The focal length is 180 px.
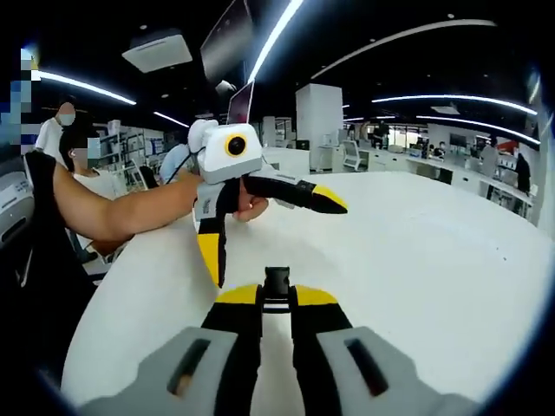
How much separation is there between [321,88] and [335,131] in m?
1.234

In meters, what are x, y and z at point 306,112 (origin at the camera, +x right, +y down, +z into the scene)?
(0.788, -2.530, 4.306)

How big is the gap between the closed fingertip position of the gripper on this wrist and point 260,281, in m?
0.076

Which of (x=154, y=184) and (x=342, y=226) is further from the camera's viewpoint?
(x=154, y=184)

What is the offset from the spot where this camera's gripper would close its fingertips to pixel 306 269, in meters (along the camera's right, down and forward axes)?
(0.025, 0.019, 0.082)

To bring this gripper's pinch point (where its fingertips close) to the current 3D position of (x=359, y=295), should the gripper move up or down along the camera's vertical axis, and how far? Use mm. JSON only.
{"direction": "down", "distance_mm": 35}

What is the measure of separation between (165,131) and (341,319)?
6654mm

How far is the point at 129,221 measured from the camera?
0.265 meters

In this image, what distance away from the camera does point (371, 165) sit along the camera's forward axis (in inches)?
108.87

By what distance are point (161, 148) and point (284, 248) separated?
6380mm

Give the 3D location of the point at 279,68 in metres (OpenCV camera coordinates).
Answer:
(0.068, -3.205, 3.274)

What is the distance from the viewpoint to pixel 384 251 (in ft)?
0.724

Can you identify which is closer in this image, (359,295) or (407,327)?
(407,327)

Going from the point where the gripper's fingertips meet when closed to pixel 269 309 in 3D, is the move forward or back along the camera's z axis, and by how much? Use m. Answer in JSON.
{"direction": "back", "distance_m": 0.024}

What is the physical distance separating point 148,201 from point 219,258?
0.801ft

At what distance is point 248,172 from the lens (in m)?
0.207

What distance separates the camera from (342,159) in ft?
11.417

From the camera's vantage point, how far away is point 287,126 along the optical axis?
547.8 centimetres

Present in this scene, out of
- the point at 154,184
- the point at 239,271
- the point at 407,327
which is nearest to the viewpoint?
the point at 407,327

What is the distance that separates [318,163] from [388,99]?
2958 mm

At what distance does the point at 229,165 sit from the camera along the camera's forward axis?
0.191 m

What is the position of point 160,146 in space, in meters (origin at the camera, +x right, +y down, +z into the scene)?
(-3.857, -2.063, 4.937)

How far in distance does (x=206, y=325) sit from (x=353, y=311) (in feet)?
0.448

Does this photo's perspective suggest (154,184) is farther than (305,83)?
No

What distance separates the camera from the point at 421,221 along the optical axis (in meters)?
0.286

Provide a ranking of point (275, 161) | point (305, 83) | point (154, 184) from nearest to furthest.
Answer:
point (154, 184) → point (275, 161) → point (305, 83)

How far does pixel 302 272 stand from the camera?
204 mm
